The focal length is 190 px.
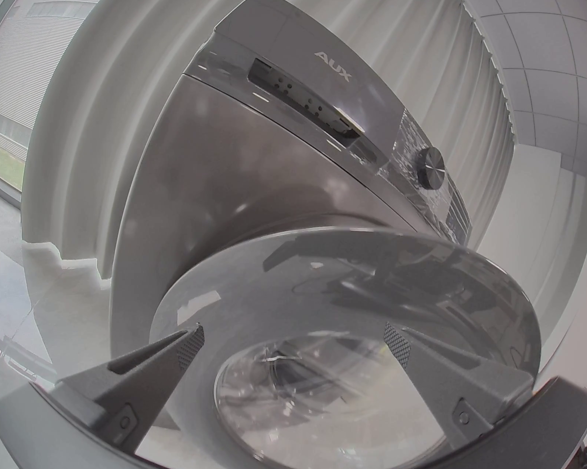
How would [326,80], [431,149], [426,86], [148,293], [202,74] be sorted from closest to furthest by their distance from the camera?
[202,74] → [326,80] → [148,293] → [431,149] → [426,86]

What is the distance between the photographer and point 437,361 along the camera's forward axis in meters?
0.050

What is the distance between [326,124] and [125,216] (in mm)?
207

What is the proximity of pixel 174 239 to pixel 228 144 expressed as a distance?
0.332 feet

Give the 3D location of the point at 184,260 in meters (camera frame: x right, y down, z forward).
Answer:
(-0.108, 0.026, 0.174)

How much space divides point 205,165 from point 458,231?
44.7cm

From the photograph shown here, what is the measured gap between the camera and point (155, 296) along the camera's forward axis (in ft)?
0.577

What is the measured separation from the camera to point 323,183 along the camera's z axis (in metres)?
0.189

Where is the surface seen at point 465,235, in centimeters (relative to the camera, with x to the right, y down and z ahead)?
(38.6, 0.3, 34.1)

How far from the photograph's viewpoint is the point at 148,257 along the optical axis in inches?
6.31

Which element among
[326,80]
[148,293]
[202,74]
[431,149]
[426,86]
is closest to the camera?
[202,74]

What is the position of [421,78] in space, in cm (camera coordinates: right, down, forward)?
(66.6, -79.9, 69.3)

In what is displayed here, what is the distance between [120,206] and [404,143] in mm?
316

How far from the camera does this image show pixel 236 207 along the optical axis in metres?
0.172

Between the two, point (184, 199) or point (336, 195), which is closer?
point (184, 199)

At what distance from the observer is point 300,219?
19.8cm

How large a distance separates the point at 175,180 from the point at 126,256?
0.311 ft

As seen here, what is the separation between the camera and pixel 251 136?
0.494ft

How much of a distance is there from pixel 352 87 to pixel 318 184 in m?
0.104

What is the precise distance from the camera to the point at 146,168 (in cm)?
13.3

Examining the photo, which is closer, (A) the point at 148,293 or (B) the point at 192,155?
(B) the point at 192,155

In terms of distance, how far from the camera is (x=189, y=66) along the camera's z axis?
0.112 metres
